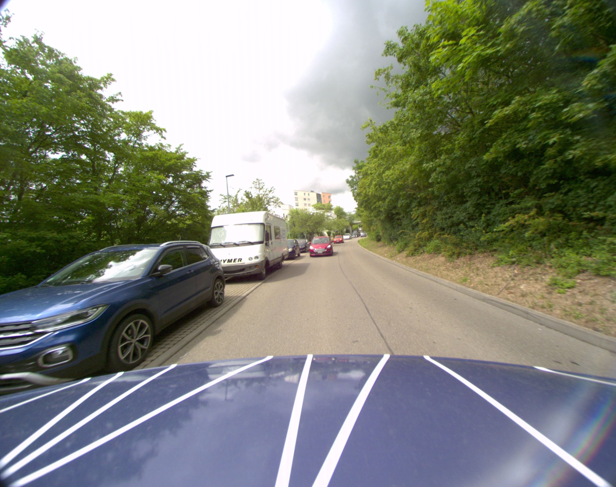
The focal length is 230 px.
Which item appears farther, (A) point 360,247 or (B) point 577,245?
(A) point 360,247

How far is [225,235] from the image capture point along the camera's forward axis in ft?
27.8

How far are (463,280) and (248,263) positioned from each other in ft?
21.8

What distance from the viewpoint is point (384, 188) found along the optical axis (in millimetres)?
12484

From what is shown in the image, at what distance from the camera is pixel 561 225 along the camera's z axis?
14.8 ft

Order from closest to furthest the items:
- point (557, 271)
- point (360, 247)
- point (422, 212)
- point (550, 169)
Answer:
point (550, 169) < point (557, 271) < point (422, 212) < point (360, 247)

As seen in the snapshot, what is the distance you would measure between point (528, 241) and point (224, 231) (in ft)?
28.4

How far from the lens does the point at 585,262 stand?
417cm

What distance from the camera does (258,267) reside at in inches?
317

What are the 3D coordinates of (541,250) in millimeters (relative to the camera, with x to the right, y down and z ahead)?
(5324, 166, 5100)

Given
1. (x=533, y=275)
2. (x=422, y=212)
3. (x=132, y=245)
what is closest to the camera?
(x=533, y=275)

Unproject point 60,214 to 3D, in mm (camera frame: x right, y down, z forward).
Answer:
(-7623, -888, 7081)

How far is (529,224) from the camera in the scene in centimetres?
543

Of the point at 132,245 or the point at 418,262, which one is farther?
the point at 132,245

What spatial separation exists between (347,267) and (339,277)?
8.90ft

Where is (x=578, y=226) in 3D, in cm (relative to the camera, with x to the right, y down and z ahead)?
(567, -36, 468)

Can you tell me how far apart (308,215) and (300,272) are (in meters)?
23.0

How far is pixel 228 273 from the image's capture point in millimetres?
7938

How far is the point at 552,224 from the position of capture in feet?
16.9

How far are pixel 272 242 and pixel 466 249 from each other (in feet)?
23.6

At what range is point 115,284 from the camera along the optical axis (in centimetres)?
383

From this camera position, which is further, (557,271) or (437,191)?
(437,191)

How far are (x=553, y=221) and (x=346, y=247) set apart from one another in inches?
926
